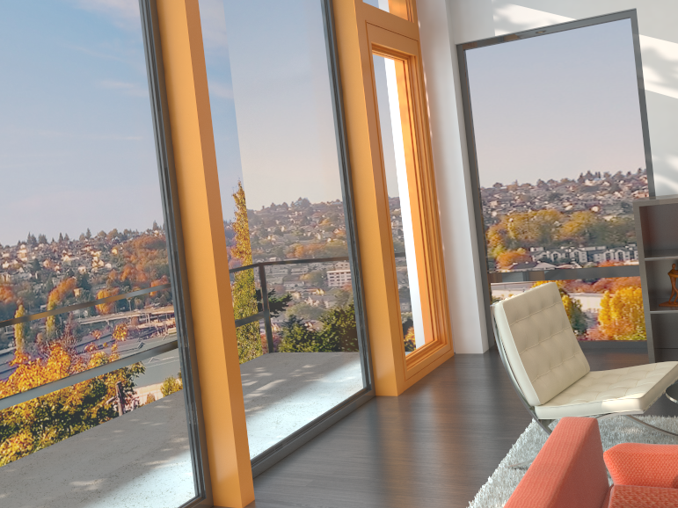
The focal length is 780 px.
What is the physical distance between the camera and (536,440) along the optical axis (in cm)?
413

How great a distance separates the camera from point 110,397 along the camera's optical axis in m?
3.26

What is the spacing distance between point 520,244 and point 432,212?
30.7 inches

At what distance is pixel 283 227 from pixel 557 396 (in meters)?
1.80

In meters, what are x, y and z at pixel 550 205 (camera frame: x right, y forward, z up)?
(1.71, 6.35, 0.40)

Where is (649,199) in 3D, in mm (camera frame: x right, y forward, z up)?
(2141, 5462, 383)

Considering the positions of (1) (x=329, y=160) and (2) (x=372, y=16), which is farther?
(2) (x=372, y=16)

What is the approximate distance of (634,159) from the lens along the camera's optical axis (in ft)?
19.8

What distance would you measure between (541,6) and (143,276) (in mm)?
4162

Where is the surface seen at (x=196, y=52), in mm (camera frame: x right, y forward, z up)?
(-672, 3618, 953)

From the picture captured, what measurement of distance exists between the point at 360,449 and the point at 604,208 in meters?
3.00

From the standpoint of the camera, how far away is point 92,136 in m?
3.25

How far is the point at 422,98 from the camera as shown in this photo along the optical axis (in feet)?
20.9

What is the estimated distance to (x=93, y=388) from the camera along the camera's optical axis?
3.18 metres

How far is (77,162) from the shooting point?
3.16 m

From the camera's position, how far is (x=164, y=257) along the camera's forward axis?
3.63 metres

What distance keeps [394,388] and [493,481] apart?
1.83 metres

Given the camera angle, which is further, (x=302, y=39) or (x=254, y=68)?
(x=302, y=39)

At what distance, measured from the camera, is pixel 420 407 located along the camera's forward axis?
16.8 feet

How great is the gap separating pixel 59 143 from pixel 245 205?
135 cm

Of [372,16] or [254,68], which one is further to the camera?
[372,16]

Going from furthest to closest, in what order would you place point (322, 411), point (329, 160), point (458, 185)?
point (458, 185)
point (329, 160)
point (322, 411)

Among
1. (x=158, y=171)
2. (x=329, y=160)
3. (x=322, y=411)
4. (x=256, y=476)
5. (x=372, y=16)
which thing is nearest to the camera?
(x=158, y=171)
